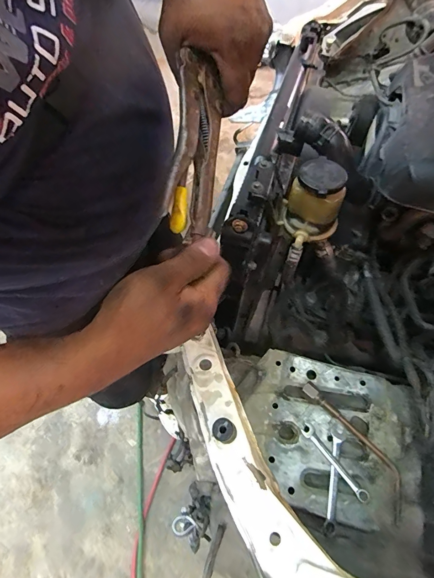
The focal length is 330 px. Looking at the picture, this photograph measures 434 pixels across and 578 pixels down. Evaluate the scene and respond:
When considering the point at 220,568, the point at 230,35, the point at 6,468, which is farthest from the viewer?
the point at 6,468

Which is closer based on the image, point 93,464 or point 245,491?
point 245,491

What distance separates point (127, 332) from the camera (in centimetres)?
24.9

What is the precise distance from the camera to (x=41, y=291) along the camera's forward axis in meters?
0.40

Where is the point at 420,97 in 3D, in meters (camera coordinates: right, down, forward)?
(0.331, -0.312, 0.544)

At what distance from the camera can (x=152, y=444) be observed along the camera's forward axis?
1.11m

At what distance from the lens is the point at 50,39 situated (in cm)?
19.4

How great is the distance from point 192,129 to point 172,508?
3.608 feet

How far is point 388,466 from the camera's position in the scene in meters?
0.50

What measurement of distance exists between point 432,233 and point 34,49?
0.59m

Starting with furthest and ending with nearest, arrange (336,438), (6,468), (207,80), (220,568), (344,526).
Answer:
(6,468) > (336,438) > (344,526) > (220,568) > (207,80)

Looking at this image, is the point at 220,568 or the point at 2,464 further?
the point at 2,464

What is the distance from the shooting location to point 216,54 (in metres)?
0.28

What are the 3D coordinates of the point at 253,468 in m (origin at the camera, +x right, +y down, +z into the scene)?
(0.035, 0.173, 0.322)

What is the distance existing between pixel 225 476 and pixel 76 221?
0.28 meters

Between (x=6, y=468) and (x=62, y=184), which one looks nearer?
(x=62, y=184)

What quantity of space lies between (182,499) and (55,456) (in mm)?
429

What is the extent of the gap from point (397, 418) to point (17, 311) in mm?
582

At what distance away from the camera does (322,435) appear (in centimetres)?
52.2

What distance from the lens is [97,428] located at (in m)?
1.12

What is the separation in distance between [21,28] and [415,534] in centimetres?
66.2

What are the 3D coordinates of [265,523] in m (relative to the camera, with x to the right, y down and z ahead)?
(0.042, 0.205, 0.291)

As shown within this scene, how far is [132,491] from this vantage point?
1.03m
